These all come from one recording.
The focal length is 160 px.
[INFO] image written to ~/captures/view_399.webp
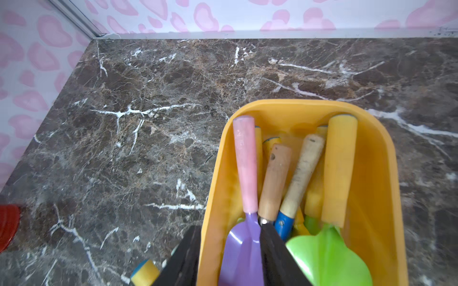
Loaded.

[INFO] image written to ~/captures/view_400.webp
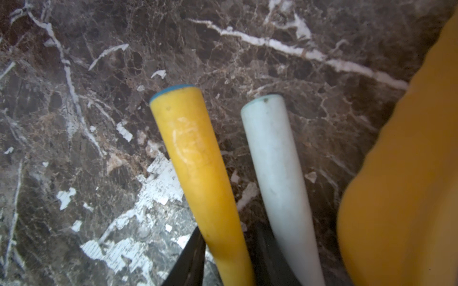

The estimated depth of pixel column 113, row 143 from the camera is 127 mm.
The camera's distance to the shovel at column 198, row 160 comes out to 67 mm.
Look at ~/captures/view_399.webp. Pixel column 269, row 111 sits 198 mm from the camera.
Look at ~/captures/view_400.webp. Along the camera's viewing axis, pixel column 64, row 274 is 120 mm out.
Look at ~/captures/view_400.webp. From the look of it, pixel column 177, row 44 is 127 mm from the camera.
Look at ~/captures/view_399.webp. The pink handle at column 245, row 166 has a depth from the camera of 179 mm.
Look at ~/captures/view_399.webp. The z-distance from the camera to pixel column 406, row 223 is 175 mm.
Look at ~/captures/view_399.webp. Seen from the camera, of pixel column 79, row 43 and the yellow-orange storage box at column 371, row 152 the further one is pixel column 79, row 43.
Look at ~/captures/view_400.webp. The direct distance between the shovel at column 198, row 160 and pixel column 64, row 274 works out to 149 mm.
